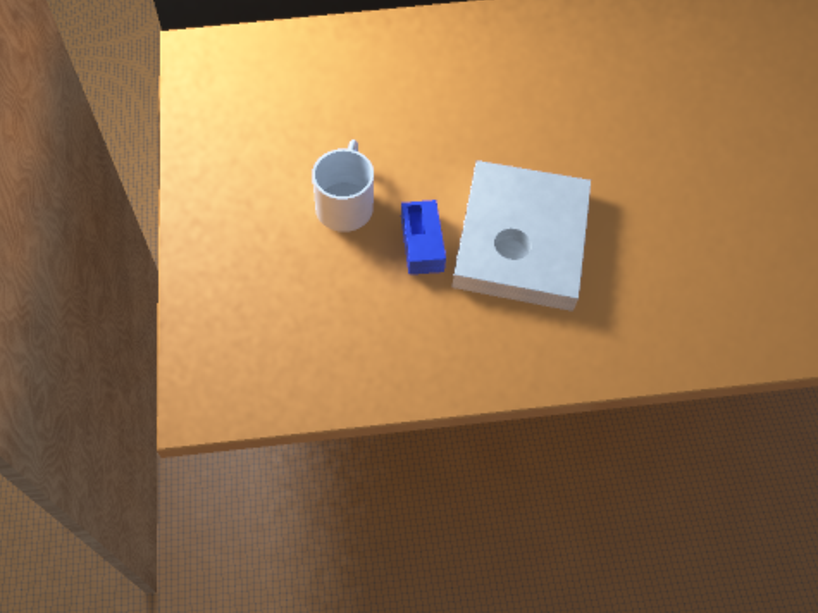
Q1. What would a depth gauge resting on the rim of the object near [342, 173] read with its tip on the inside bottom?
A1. 2.8 in

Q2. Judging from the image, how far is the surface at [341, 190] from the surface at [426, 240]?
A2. 5.9 in

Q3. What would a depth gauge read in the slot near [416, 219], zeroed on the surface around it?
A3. 0.7 in

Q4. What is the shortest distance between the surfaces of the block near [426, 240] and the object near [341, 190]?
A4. 1.5 in

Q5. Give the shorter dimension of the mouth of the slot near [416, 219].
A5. 0.7 in

